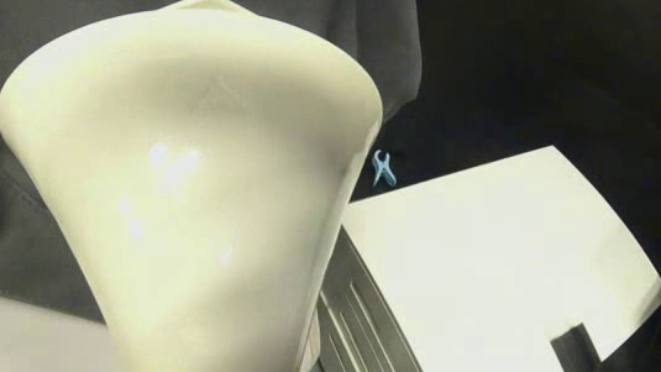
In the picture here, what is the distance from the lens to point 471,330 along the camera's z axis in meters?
0.48

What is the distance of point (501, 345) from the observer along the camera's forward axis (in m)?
0.46

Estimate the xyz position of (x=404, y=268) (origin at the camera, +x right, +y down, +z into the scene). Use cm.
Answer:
(11.3, 13.4, 57.2)

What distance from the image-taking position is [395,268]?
573 millimetres

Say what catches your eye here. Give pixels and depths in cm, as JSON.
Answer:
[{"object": "white panel", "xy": [492, 272], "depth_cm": 54.8}]

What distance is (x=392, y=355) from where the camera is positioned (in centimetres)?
53.6

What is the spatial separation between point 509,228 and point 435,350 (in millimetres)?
268

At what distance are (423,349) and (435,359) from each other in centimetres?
2.3

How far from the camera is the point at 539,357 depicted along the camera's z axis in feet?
1.41

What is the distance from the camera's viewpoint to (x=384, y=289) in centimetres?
54.8

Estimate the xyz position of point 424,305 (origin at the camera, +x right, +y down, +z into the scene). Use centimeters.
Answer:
(13.8, 18.1, 52.2)

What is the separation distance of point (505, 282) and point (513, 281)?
0.01 metres

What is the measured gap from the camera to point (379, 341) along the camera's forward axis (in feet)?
1.89

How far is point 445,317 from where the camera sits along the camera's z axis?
50.4 centimetres
